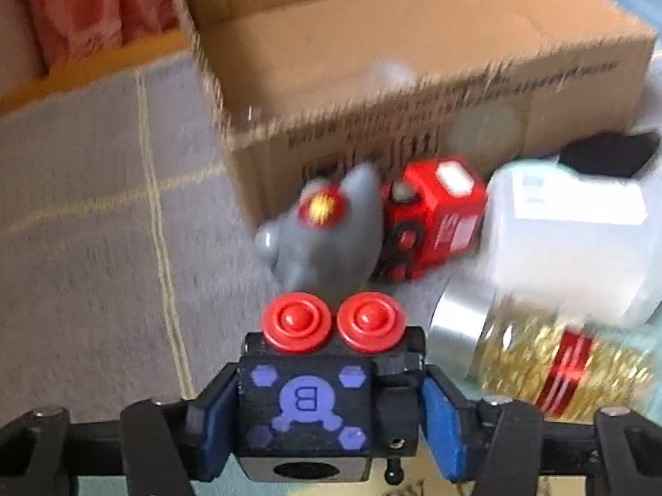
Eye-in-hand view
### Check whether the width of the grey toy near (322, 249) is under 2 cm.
nope

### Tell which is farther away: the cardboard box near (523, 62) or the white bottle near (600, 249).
the cardboard box

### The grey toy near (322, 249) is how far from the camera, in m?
0.190 m

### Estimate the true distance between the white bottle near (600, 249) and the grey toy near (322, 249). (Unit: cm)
10.7 cm

